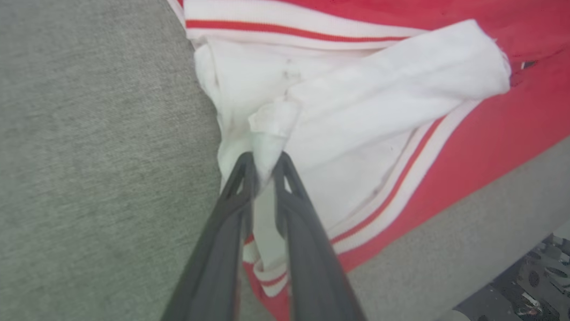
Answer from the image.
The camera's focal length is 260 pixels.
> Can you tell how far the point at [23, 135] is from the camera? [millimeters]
105 mm
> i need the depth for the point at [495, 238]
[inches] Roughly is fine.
7 in
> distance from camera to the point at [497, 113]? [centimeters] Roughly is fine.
16 cm
